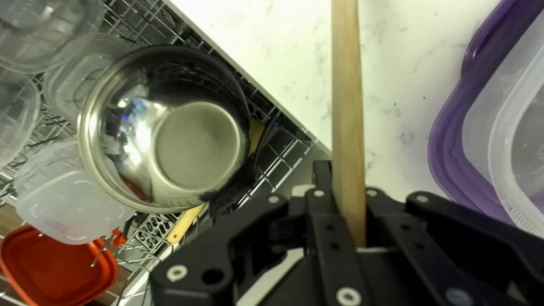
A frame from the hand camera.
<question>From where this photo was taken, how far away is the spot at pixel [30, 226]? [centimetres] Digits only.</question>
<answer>52.9</answer>
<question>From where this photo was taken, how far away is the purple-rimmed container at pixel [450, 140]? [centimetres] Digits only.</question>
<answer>23.0</answer>
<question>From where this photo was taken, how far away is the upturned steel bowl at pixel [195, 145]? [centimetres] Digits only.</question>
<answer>45.0</answer>
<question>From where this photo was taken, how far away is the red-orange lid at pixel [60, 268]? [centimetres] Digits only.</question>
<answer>52.6</answer>
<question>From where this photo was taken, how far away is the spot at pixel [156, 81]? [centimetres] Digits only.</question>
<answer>45.7</answer>
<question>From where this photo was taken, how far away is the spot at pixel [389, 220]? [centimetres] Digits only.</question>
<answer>10.4</answer>
